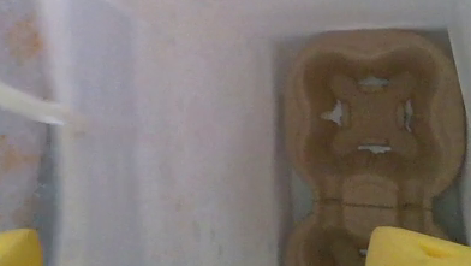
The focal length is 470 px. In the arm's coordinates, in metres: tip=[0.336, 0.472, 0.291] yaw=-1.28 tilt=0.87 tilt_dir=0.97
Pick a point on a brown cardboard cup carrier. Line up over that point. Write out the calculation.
Brown cardboard cup carrier: at (371, 149)
Spot straight below the gripper: (435, 190)
Gap right in the picture ≈ -0.040 m
Gap up in the picture ≈ 0.024 m
Picture right, in the arm's axes = (cos(yaw), sin(yaw)) = (cos(-1.28), sin(-1.28)) = (0.287, -0.958)
Picture up, in the arm's axes = (-sin(yaw), cos(yaw)) = (0.958, 0.287)
Move = gap right × picture right + gap up × picture up = -0.040 × (0.287, -0.958) + 0.024 × (0.958, 0.287) = (0.012, 0.045) m
New position = tip + move = (0.336, 0.472) + (0.012, 0.045) = (0.348, 0.517) m
Distance to move = √(0.012² + 0.045²) = 0.047 m
Lined up before moving (within 0.02 m)? 0.047 ≥ 0.02, so no
